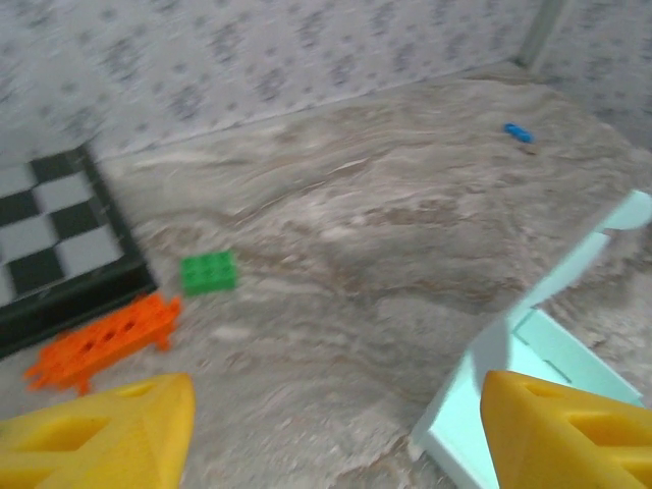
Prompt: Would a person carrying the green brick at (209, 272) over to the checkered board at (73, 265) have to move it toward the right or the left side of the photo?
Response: Left

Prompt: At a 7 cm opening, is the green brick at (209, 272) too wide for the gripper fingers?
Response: Nope

